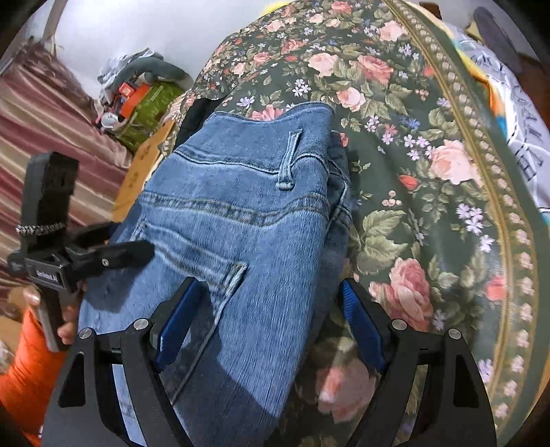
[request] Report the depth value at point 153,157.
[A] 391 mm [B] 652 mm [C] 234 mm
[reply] B
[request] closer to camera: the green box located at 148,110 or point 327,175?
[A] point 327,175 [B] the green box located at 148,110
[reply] A
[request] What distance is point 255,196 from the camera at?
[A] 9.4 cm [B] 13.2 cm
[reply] B
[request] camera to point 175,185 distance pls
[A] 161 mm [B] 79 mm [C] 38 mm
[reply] A
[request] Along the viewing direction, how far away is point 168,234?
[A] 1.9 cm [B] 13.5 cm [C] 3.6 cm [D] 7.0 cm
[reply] B
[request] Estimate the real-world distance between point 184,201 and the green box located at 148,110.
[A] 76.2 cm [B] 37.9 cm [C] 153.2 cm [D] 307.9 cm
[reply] C
